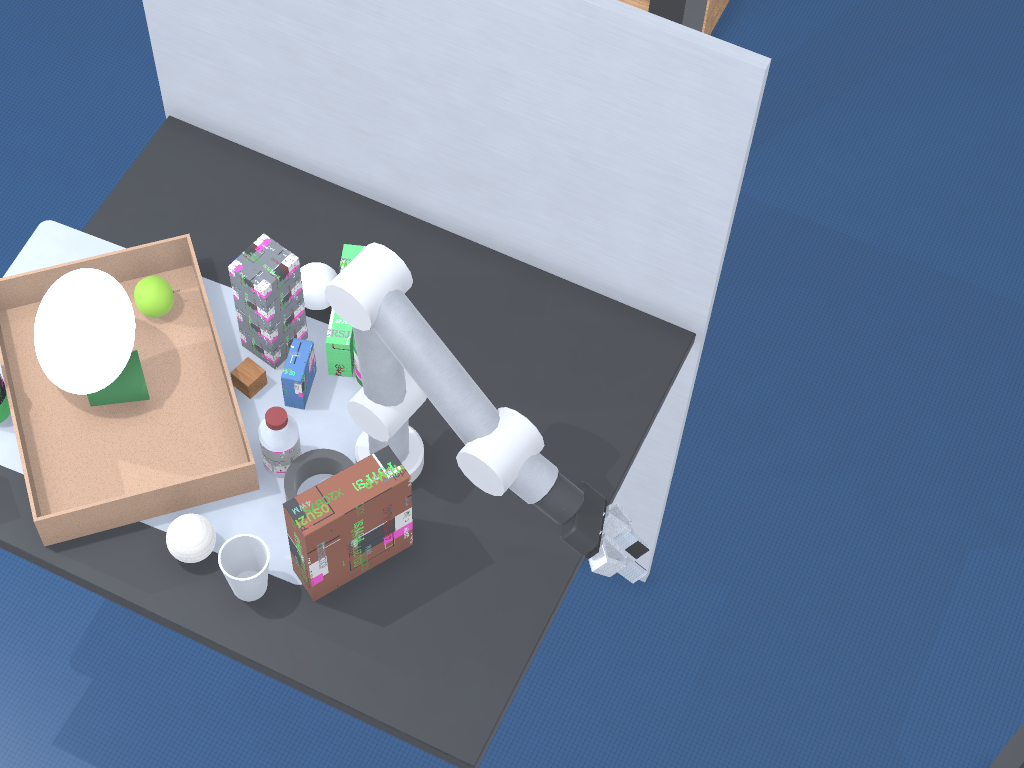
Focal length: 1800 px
[INFO] the point at [715, 665] farther than the box @ [298, 373] by (centimetres): 82
[INFO] the block @ [249, 377] depth value (centimetres): 256
[INFO] sensor-to-point at [40, 345] distance (centimetres): 254
[INFO] range to the point at [6, 318] (centimetres): 263
[INFO] distant one of the point at [301, 185], the point at [0, 259]: point at [0, 259]
[INFO] farther target (the ball @ [316, 284], the point at [1018, 431]): point at [1018, 431]
